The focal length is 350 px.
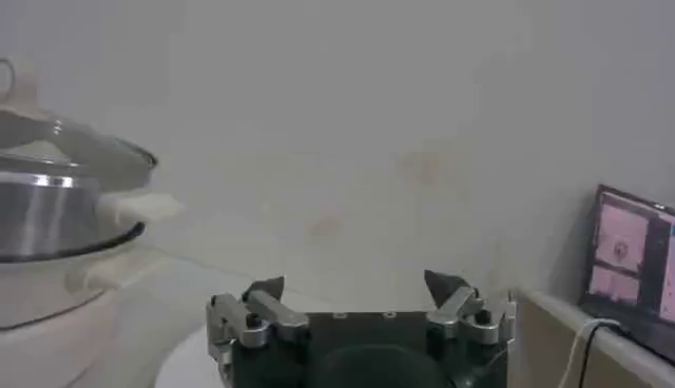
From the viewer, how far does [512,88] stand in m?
0.680

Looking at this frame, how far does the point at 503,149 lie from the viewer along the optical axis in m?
0.696

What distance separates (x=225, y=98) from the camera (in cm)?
65.0

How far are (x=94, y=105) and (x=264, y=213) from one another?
0.367 meters

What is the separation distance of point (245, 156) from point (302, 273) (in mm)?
254

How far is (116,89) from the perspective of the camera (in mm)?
636

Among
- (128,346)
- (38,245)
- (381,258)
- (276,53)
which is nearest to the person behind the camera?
(38,245)

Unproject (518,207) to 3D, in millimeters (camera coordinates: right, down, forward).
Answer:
(364, 13, 716)

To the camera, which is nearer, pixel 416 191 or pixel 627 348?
pixel 627 348

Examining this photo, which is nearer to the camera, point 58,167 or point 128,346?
point 58,167

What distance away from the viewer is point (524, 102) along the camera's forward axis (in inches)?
27.01

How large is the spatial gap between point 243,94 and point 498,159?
514mm

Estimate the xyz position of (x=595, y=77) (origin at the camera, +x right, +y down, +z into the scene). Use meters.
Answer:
(0.507, -0.246, 0.690)

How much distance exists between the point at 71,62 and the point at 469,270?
2.826 feet

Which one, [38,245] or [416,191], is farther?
[416,191]

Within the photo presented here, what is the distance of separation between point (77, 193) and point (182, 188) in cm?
41.5

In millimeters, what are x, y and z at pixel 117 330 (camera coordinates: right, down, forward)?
(-273, 157, 420)

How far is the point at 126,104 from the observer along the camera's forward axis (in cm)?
64.0

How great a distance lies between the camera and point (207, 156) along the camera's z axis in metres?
0.659

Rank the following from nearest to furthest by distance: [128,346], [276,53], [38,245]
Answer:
[38,245] < [128,346] < [276,53]

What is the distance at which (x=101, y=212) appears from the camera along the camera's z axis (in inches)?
10.90

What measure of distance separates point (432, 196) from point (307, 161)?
25.8 centimetres

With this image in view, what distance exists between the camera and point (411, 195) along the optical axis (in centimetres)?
69.5
